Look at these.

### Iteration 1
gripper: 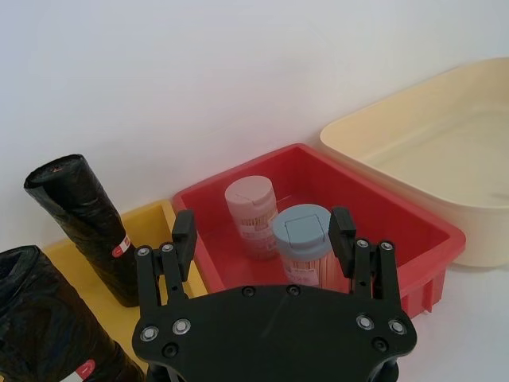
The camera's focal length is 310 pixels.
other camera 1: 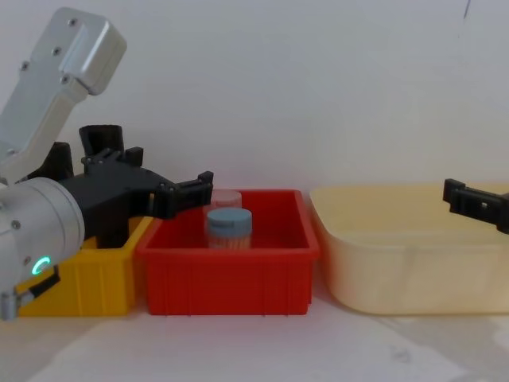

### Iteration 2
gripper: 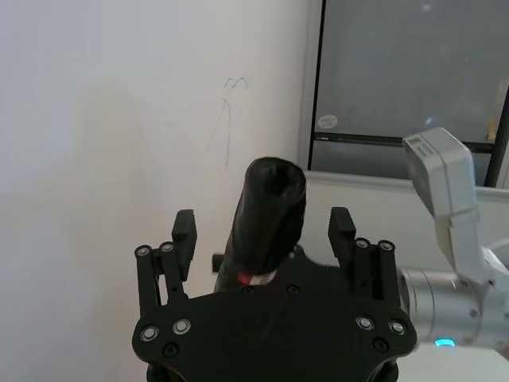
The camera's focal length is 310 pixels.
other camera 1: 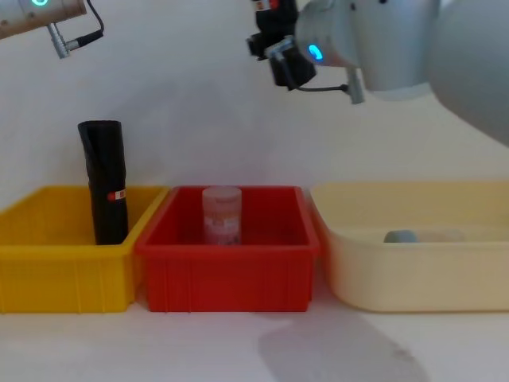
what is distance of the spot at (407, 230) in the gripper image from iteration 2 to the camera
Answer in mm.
1053
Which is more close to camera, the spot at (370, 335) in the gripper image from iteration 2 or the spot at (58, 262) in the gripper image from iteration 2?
spot at (370, 335) in the gripper image from iteration 2
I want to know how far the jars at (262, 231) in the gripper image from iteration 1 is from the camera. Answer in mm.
327
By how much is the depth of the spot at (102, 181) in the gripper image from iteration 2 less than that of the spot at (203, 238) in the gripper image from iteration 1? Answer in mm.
129
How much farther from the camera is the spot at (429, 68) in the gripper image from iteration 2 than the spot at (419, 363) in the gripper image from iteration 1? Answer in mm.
1090
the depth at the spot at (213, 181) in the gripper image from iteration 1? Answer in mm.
387
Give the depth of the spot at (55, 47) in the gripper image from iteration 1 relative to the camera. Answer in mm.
278
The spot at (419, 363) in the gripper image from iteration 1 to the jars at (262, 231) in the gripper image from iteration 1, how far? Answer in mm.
172
